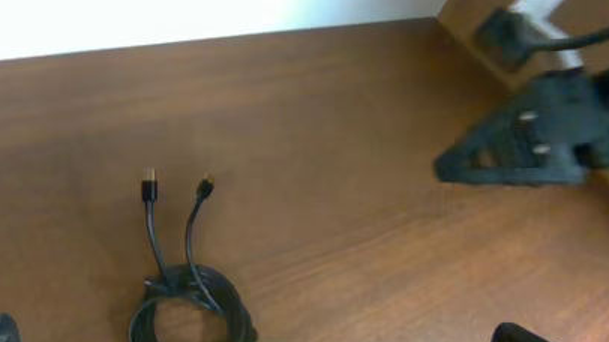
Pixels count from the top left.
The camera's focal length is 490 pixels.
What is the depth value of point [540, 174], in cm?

About 29.8 cm.

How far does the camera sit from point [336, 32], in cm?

About 93.4 cm.

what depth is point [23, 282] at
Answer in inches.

About 17.1 in.

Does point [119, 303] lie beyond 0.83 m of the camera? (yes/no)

No.

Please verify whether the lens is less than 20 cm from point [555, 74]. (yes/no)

No.

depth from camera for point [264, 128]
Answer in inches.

About 27.2 in.

